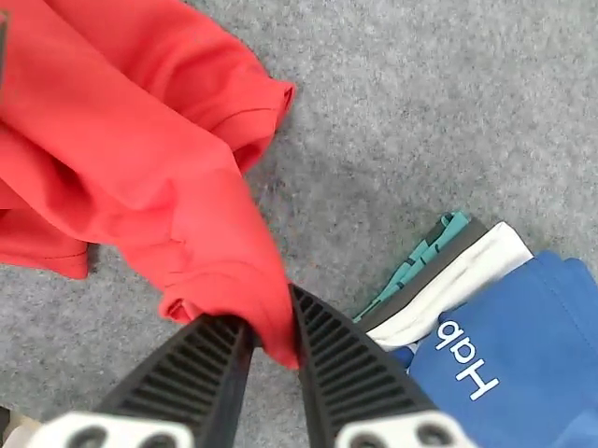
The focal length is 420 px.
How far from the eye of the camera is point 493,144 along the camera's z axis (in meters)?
0.322

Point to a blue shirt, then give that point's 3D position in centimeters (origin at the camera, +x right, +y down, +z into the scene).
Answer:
(509, 350), at (12.1, 7.6, 25.5)

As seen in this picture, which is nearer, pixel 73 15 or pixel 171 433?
pixel 171 433

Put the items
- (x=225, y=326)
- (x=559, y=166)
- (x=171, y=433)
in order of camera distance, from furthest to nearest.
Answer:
1. (x=559, y=166)
2. (x=225, y=326)
3. (x=171, y=433)

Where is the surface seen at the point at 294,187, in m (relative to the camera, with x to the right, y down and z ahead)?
(-0.009, -0.025, 0.282)

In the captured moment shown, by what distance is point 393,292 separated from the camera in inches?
11.72

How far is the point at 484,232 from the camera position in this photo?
0.297m

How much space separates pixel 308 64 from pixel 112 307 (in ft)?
0.646

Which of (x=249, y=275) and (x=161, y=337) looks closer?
(x=249, y=275)

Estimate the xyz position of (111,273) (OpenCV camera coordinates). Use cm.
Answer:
(-11.9, 2.9, 25.7)

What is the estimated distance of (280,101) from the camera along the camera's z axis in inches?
9.39

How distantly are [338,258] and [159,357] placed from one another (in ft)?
0.689

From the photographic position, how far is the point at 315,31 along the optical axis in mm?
273

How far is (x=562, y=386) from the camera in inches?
9.92

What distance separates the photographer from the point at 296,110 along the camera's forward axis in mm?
276

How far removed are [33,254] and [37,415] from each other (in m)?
0.109

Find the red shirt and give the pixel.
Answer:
(113, 122)

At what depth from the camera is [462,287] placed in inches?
10.97

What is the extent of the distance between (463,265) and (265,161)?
0.150m
